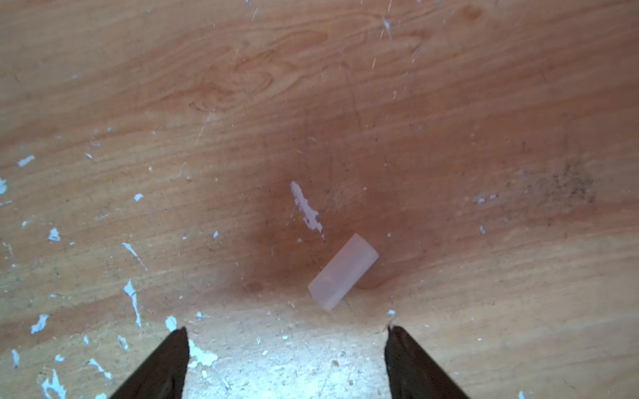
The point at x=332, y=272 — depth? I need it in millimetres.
145 mm
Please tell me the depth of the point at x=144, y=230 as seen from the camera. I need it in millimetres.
139 mm
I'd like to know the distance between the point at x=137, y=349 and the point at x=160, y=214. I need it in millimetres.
67 mm
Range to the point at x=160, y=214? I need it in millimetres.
140 mm
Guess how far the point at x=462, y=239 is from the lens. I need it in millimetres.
151 mm
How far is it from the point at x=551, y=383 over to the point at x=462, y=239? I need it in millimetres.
76 mm
